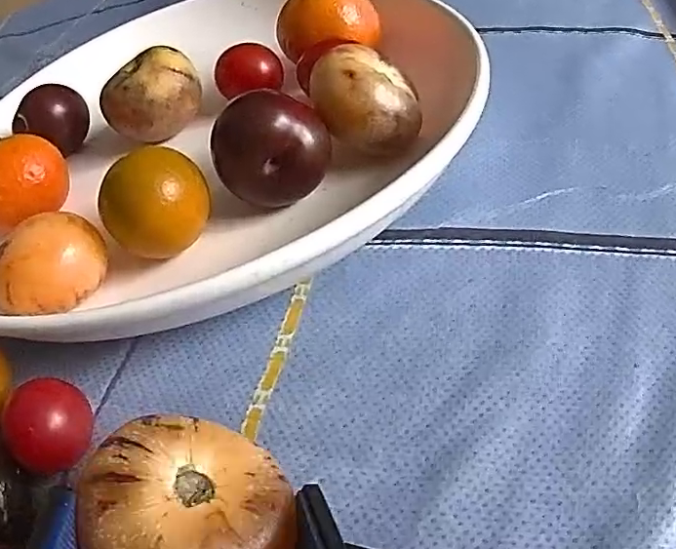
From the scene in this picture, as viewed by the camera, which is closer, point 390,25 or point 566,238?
point 566,238

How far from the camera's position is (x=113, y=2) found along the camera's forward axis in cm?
51.0

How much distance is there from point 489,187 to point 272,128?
8.0 cm

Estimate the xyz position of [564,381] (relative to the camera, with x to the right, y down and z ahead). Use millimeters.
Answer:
(62, 27, 153)

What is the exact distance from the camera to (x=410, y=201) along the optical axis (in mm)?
169

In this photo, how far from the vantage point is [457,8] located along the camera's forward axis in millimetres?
333

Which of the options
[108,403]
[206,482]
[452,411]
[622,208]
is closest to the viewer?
[206,482]

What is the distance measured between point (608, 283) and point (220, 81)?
18.2 centimetres

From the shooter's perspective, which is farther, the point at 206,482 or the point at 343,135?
the point at 343,135

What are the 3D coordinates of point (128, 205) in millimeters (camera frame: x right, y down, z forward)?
(-65, -23, 180)

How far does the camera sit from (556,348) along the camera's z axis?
0.528 ft

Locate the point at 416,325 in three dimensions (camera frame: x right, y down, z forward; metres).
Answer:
(0.023, 0.014, 0.176)

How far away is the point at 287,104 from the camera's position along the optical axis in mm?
193

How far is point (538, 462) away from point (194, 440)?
3.31 inches

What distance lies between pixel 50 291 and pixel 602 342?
0.548 ft

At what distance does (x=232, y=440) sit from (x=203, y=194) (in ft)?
0.31

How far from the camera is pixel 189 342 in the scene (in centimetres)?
18.5

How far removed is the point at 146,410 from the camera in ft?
0.56

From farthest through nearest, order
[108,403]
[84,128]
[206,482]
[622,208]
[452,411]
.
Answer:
[84,128] → [622,208] → [108,403] → [452,411] → [206,482]

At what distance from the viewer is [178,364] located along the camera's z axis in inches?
7.10

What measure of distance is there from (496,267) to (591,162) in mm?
70

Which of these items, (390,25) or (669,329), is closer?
(669,329)

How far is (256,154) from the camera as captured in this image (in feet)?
0.62
